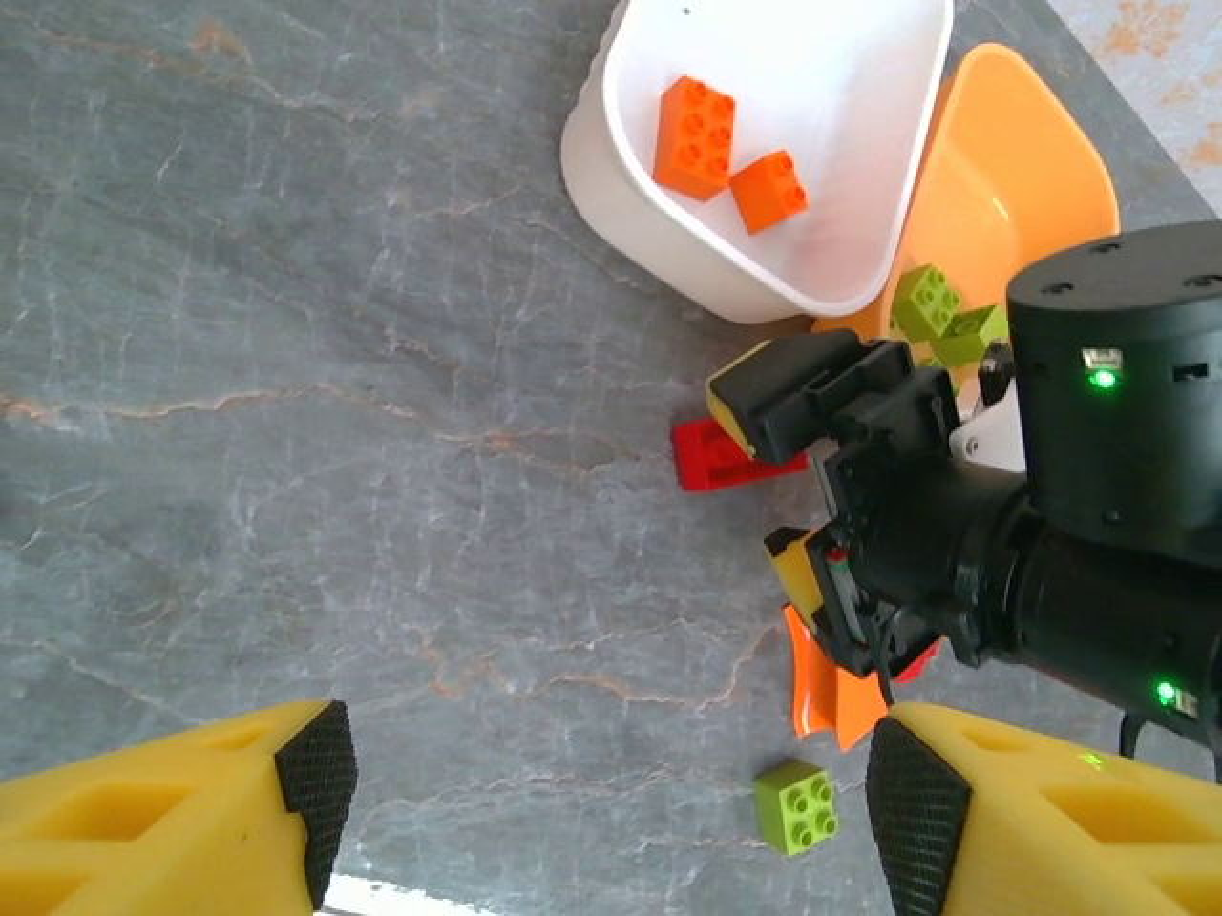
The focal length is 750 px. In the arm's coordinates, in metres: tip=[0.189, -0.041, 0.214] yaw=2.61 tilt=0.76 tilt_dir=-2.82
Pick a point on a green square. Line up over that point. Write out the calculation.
Green square: pixel (795, 810)
Spot straight below the gripper: (314, 604)
Error right in the picture ≈ 0.209 m
Error up in the picture ≈ -0.105 m
Picture right, in the arm's axes = (cos(yaw), sin(yaw)) = (cos(2.61), sin(2.61)) = (-0.862, 0.507)
Picture up, in the arm's axes = (-sin(yaw), cos(yaw)) = (-0.507, -0.862)
Move = error right × picture right + error up × picture up = 0.209 × (-0.862, 0.507) + (-0.105) × (-0.507, -0.862) = (-0.127, 0.196) m
New position = tip + move = (0.189, -0.041) + (-0.127, 0.196) = (0.062, 0.155) m
Length of the move = √((-0.127)² + 0.196²) = 0.234 m
Lined up already (within 0.02 m)? 0.234 ≥ 0.02, so no
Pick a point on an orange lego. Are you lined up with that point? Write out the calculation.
Orange lego: pixel (697, 113)
Spot straight below the gripper: (314, 604)
Error right in the picture ≈ 0.162 m
Error up in the picture ≈ 0.220 m
Picture right, in the arm's axes = (cos(yaw), sin(yaw)) = (cos(2.61), sin(2.61)) = (-0.862, 0.507)
Picture up, in the arm's axes = (-sin(yaw), cos(yaw)) = (-0.507, -0.862)
Move = error right × picture right + error up × picture up = 0.162 × (-0.862, 0.507) + 0.220 × (-0.507, -0.862) = (-0.251, -0.108) m
New position = tip + move = (0.189, -0.041) + (-0.251, -0.108) = (-0.062, -0.149) m
Length of the move = √((-0.251)² + (-0.108)²) = 0.273 m
Lined up (within 0.02 m)? 0.273 ≥ 0.02, so no
